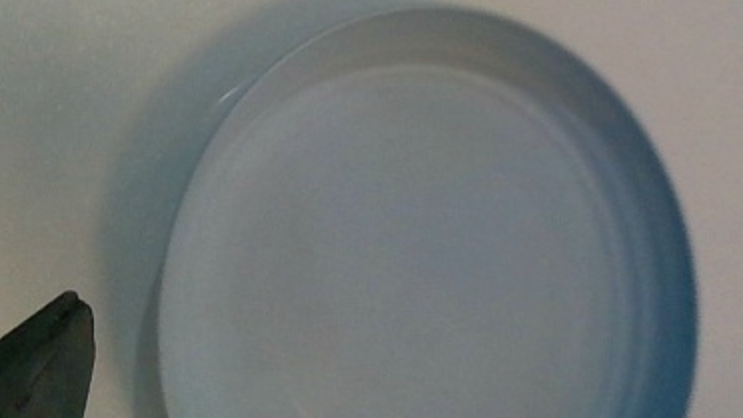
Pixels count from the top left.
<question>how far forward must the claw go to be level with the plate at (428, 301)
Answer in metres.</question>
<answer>0.139 m</answer>
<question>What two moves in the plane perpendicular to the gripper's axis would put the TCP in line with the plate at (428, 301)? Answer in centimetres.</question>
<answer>2.1 cm right, then 11.2 cm down</answer>
